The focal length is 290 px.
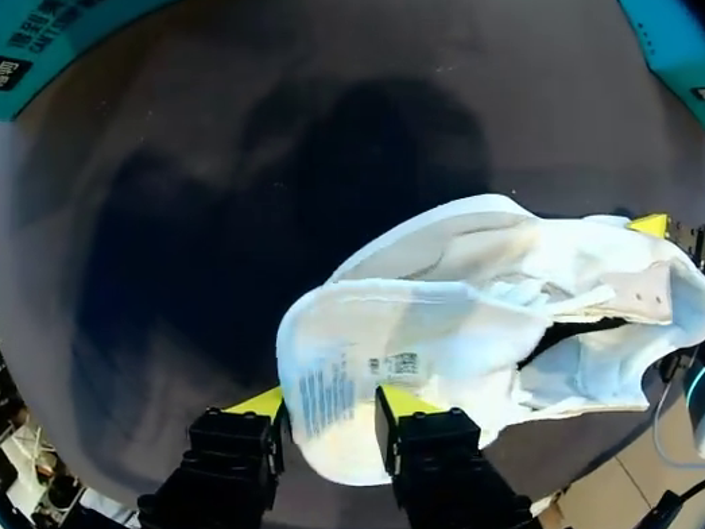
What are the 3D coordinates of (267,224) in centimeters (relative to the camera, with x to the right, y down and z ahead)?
(-4.8, -2.3, 15.6)

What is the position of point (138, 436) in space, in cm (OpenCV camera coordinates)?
(-22.5, 18.0, 19.5)

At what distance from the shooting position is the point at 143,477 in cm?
21.6

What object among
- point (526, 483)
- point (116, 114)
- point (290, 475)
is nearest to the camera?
point (116, 114)

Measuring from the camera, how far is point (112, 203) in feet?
0.474

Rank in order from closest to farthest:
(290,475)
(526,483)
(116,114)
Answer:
1. (116,114)
2. (290,475)
3. (526,483)

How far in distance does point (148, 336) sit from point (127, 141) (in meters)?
0.144

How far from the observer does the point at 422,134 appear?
0.148 metres

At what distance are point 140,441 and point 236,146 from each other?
0.308m

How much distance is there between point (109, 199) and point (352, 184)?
171 millimetres

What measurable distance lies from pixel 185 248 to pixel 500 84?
0.230m

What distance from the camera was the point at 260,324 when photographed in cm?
17.0

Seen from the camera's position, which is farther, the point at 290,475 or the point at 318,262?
the point at 290,475

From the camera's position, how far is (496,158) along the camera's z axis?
153mm

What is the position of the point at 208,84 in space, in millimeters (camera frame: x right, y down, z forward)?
(-86, -112, 133)

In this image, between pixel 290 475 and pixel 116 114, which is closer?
pixel 116 114

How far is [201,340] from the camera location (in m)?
0.171

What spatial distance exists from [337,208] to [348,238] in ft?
0.058

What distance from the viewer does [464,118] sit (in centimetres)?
14.7

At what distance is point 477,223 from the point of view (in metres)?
0.142

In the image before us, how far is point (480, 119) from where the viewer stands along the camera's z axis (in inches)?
5.78

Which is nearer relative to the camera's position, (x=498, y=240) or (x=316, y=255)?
(x=498, y=240)

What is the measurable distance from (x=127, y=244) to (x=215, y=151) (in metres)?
0.092
